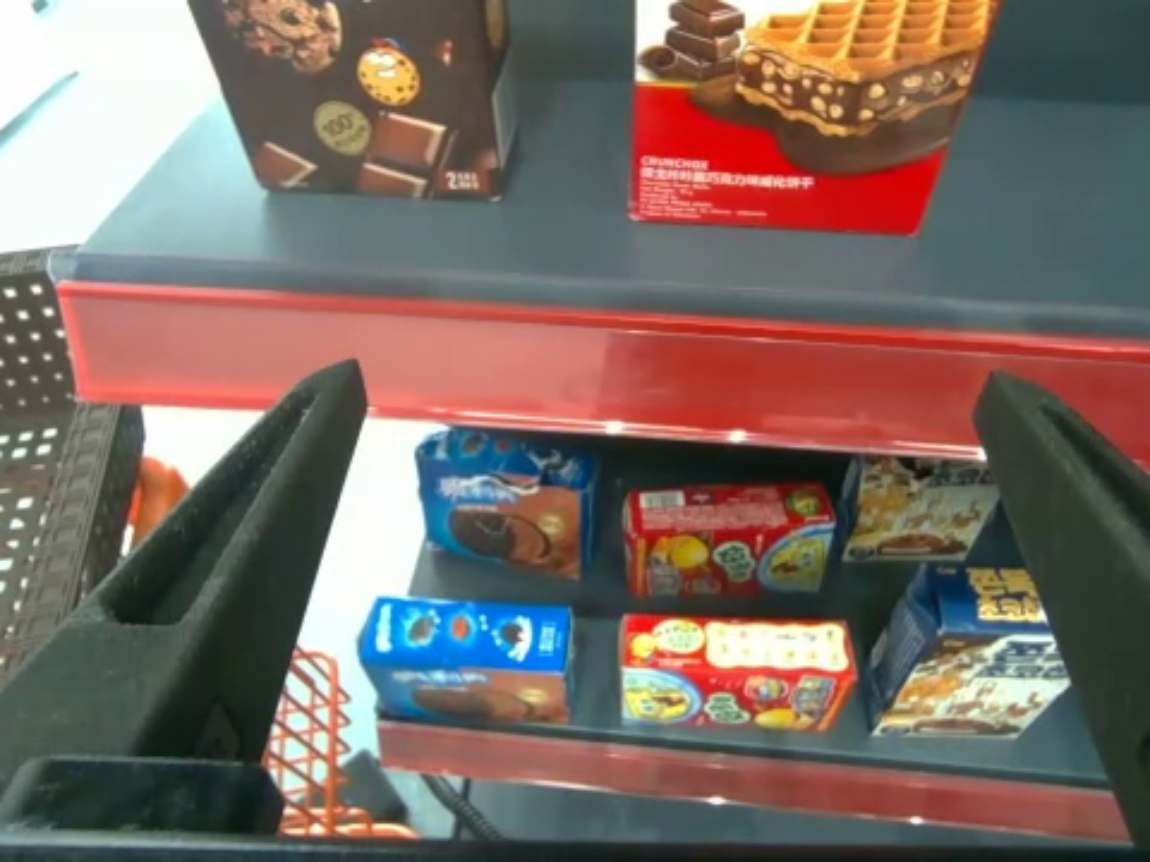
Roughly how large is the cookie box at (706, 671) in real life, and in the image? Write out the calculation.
Real size: about 14.6 cm
Edge pixels: (623, 669), (853, 676)
Size in pixels = sqrt((853 - 623)^2 + (676 - 669)^2) = 230 px
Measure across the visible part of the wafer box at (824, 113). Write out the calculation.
Real size: about 9.1 cm
Edge pixels: (635, 109), (956, 117)
Size in pixels = sqrt((956 - 635)^2 + (117 - 109)^2) = 321 px
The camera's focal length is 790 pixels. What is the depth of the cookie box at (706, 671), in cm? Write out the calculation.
Depth = focal length * real size / size in pixels = 790 * 14.6 / 230 = 50.1 cm
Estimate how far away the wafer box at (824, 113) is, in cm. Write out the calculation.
Depth = focal length * real size / size in pixels = 790 * 9.1 / 321 = 22.4 cm
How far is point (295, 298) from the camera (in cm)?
24.1
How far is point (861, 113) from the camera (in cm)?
22.2
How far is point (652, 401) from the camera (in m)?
0.251
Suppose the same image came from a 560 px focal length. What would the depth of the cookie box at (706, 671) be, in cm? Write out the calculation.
Depth = focal length * real size / size in pixels = 560 * 14.6 / 230 = 35.5 cm
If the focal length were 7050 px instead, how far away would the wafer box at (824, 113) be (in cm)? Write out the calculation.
Depth = focal length * real size / size in pixels = 7050 * 9.1 / 321 = 199.9 cm
